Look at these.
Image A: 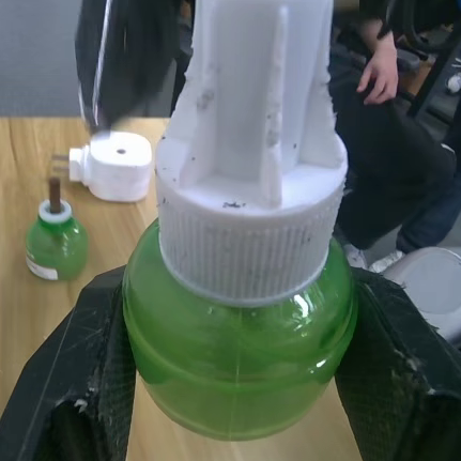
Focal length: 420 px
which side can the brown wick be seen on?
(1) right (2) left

2

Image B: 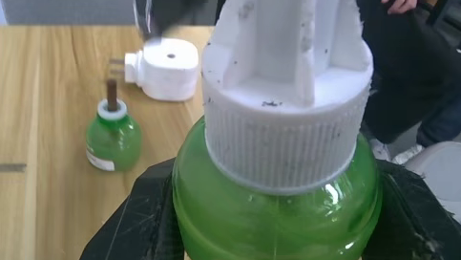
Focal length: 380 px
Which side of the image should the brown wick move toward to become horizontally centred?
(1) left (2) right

2

